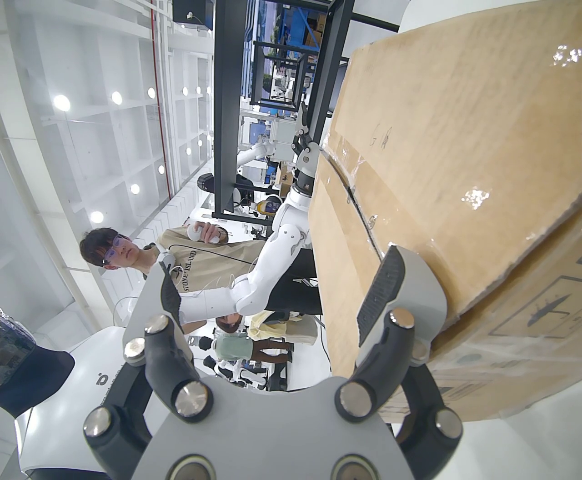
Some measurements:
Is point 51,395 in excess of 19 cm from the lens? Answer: Yes.
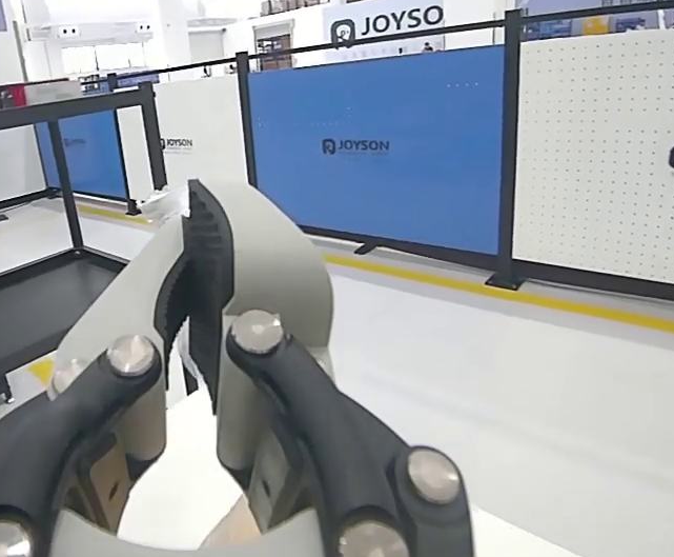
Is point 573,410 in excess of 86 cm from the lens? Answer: Yes.
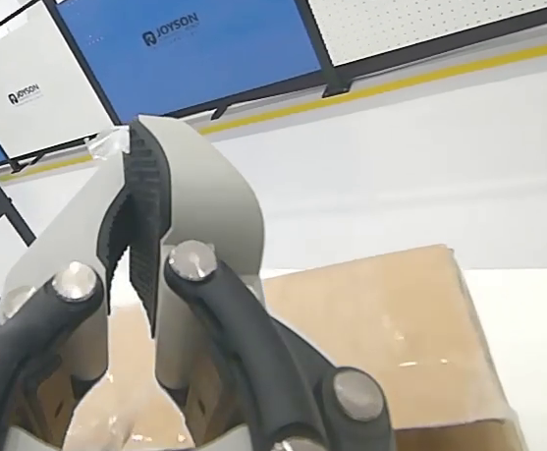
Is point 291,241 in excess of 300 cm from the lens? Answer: No.
